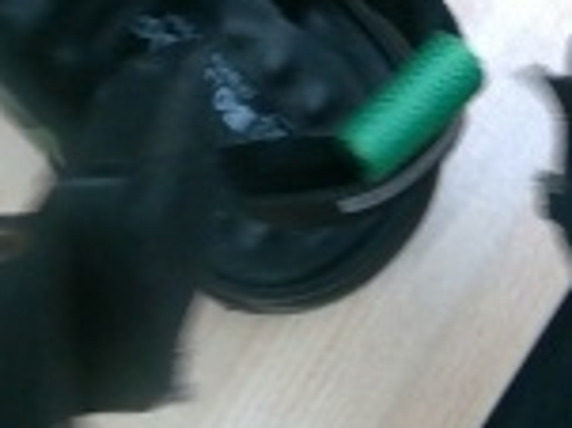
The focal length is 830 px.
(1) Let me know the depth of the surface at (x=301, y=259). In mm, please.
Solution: 189 millimeters
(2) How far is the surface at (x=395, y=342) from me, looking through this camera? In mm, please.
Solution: 197 millimeters
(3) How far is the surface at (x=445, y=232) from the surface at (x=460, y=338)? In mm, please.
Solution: 26 millimeters
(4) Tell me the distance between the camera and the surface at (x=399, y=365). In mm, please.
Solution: 198 millimeters
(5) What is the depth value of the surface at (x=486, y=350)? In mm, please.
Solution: 198 millimeters
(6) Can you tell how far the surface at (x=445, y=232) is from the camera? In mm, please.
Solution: 194 millimeters
